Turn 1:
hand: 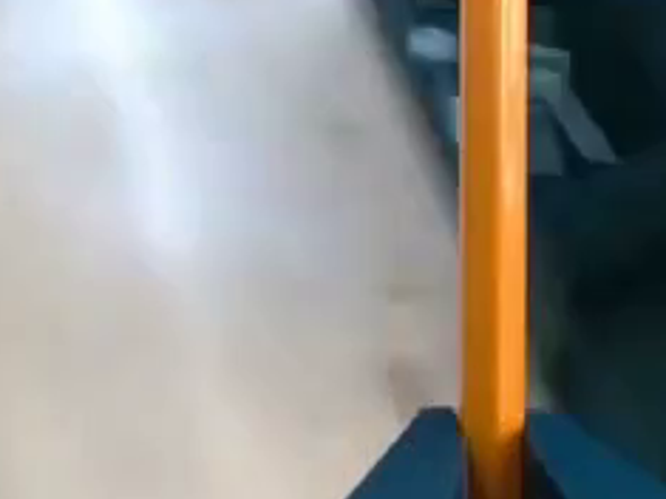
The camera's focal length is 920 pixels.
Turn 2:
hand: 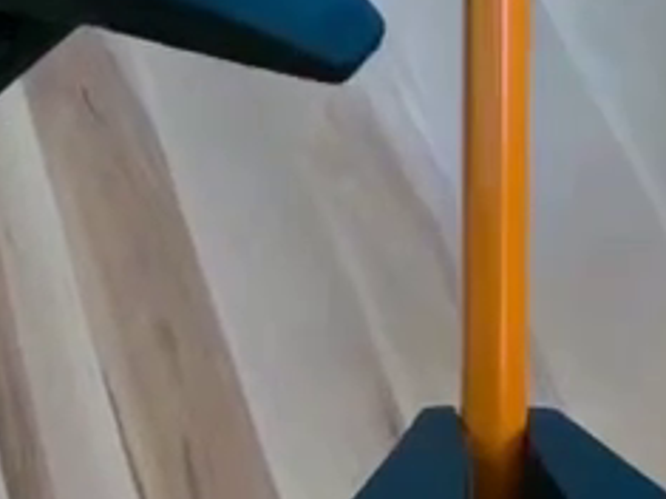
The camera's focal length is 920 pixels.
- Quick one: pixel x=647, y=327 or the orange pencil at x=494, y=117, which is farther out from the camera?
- Pixel x=647, y=327.
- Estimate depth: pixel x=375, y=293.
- 279 mm.
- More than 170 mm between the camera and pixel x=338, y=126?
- Yes.
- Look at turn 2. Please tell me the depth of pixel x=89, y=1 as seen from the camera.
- 119 mm.
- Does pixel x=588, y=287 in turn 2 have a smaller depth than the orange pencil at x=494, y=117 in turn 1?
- No.
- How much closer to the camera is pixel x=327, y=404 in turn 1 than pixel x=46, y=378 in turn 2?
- 92 mm.
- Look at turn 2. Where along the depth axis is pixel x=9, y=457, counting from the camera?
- 307 mm.
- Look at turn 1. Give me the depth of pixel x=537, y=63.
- 248 mm.
